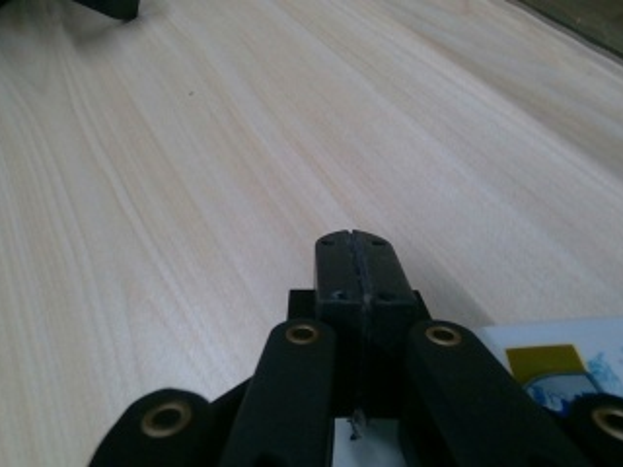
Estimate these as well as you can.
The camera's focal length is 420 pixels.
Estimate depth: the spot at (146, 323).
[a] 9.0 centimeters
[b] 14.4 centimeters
b
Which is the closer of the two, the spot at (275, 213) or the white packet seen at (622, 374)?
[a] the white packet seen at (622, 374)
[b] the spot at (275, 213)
a
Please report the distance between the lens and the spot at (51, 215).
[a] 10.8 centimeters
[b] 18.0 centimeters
b
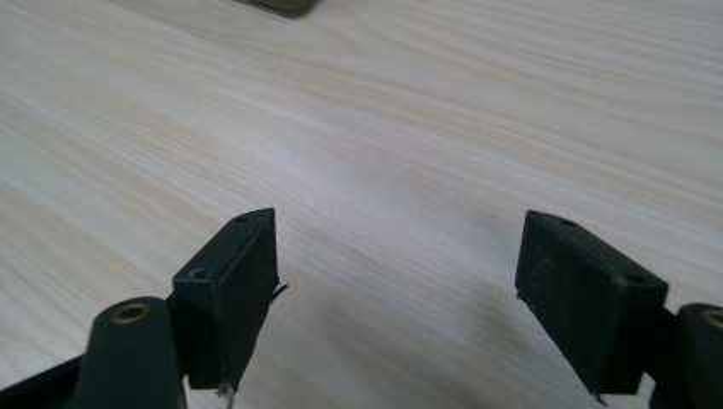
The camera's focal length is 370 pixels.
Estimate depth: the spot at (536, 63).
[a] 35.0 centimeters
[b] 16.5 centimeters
b
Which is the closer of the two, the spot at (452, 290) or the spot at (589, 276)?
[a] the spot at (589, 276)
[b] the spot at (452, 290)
a
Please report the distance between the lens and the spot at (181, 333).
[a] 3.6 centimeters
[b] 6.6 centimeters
b
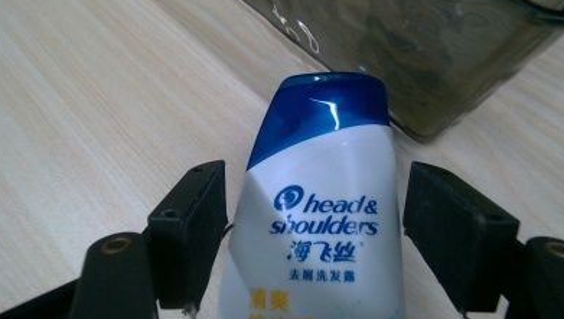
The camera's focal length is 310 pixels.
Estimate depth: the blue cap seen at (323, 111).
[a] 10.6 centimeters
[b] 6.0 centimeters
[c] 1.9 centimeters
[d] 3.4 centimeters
a
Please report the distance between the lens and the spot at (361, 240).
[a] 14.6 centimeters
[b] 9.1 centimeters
b
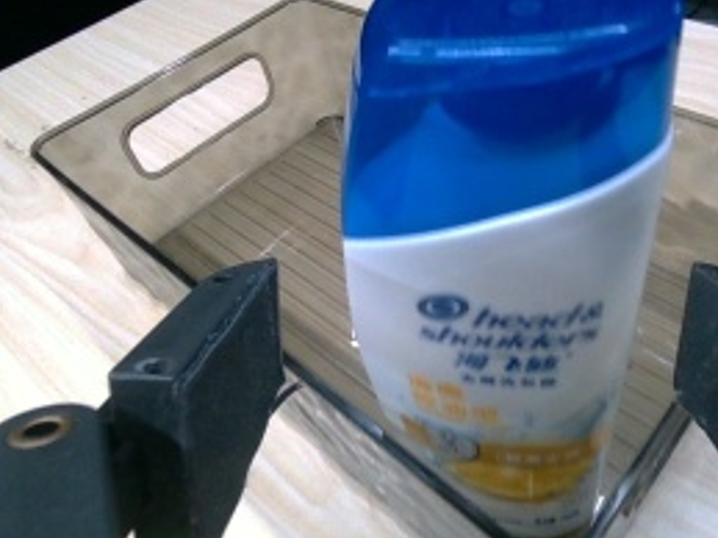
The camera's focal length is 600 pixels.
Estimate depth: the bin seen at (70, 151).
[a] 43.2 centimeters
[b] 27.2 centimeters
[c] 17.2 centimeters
b
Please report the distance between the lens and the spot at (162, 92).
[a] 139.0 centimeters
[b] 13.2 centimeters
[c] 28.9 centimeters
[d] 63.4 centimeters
c
